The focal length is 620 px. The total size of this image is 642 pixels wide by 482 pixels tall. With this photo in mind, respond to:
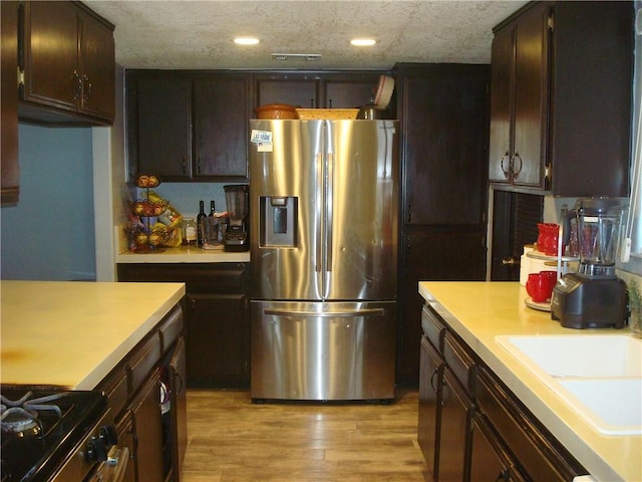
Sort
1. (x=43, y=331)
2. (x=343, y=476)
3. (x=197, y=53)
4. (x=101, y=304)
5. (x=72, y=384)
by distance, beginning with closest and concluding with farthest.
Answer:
(x=72, y=384) → (x=43, y=331) → (x=101, y=304) → (x=343, y=476) → (x=197, y=53)

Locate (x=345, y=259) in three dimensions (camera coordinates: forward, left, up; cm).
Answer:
(365, -15, -11)

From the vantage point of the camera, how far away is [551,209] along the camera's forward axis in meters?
2.91

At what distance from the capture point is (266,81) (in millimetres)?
4023

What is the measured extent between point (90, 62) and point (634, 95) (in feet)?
7.10

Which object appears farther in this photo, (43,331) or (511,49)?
(511,49)

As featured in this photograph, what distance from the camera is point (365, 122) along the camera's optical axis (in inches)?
140

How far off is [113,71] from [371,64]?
1651 millimetres

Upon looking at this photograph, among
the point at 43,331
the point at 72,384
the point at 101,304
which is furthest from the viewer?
the point at 101,304

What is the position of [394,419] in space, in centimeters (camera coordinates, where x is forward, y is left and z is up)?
(358, -43, -103)

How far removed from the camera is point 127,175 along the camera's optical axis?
406 centimetres

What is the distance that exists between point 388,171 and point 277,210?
27.4 inches

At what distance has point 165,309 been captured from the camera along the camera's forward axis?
2.42 metres

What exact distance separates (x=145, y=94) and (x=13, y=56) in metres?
2.17

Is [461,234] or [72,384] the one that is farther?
[461,234]

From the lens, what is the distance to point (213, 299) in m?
3.86

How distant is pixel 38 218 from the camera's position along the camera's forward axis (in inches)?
156

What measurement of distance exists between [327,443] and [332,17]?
2123mm

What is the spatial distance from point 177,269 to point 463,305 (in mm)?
2037

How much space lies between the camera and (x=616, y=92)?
223cm

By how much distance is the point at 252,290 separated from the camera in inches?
146

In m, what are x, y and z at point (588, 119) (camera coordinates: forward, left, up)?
(2.24, -0.97, 0.44)

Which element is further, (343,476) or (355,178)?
(355,178)
